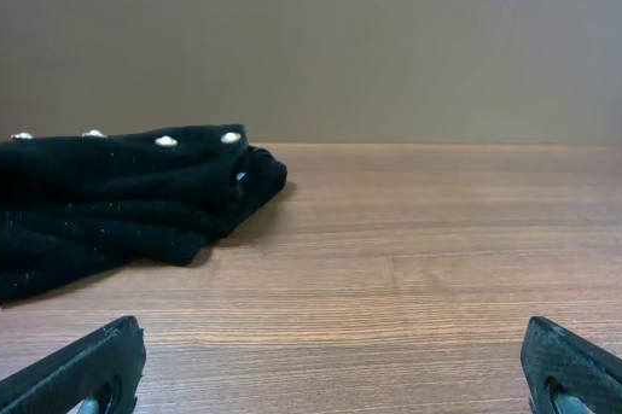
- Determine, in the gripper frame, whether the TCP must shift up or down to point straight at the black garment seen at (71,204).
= down
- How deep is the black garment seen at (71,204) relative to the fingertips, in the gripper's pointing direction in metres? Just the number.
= 0.232
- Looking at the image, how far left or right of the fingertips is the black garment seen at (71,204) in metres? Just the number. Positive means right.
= -0.232
